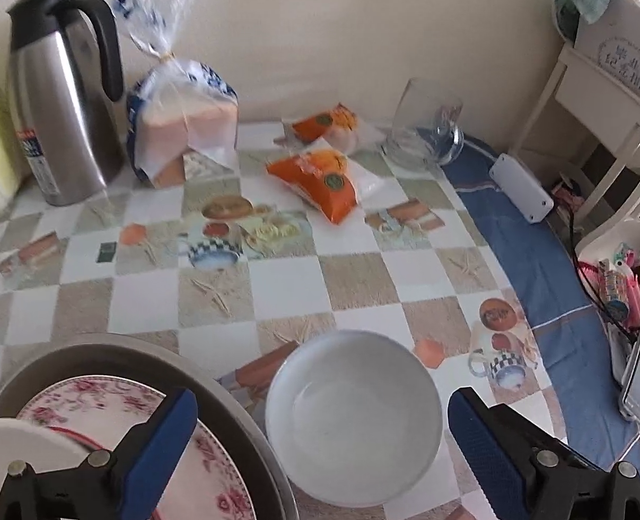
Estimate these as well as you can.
Prompt: Where in the image can you see the floral plate?
Response: (220, 497)

Prompt: how far the spot at (487, 338) from the spot at (350, 132)
No need to be exact.
Response: About 30 cm

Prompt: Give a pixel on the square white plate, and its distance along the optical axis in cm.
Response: I can't answer that: there isn't a square white plate in the photo.

Prompt: Give me the range from the camera to the spot at (68, 266). No need to be exact.
Response: About 26 cm

Prompt: Find a round steel tray. Give the pixel, then the depth in cm.
Response: (236, 413), 16 cm

